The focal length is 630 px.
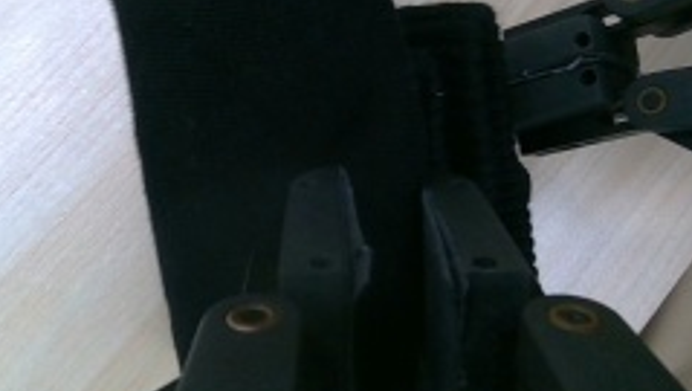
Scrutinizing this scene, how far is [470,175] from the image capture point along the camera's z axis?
0.101m

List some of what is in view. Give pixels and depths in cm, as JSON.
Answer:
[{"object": "black sock", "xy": [285, 123], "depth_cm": 9.2}]

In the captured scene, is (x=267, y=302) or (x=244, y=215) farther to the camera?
(x=244, y=215)

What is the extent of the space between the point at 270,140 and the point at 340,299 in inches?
1.19

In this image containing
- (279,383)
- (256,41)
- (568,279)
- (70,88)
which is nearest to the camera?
(279,383)

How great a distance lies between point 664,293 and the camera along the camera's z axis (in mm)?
184

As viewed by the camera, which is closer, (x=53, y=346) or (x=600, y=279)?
(x=53, y=346)

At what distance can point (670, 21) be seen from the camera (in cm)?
10.3

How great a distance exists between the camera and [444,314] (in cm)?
8.2

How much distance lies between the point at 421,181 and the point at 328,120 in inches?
0.65

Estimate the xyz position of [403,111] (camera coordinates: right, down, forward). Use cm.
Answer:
(0.8, -1.3, 9.4)

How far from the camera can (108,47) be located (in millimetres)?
137

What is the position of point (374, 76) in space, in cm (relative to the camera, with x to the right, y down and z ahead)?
(0.4, -1.7, 9.2)

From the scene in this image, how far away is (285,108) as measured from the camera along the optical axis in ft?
0.300

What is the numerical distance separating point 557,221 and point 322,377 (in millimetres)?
117

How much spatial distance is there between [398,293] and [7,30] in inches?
4.02

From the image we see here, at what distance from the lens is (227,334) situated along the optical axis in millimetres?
66

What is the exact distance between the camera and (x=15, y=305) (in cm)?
13.5
